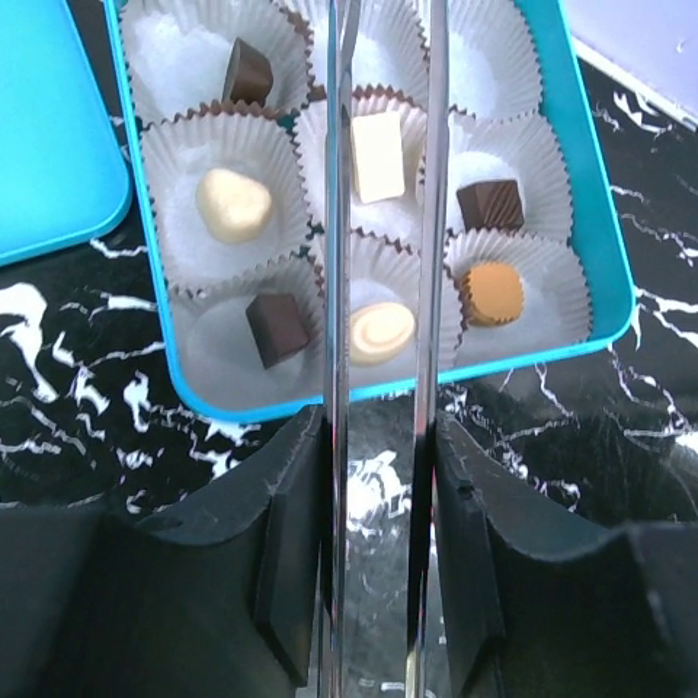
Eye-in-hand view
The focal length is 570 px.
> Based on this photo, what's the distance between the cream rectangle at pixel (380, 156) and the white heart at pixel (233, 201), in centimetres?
Estimated: 6.7 centimetres.
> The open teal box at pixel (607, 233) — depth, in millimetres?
I'd estimate 242 millimetres.
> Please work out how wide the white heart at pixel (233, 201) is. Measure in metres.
Approximately 0.031 metres.
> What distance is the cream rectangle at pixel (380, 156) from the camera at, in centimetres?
Its depth is about 25.0 centimetres.
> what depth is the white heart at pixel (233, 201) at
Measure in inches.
Roughly 9.3 inches from the viewpoint.
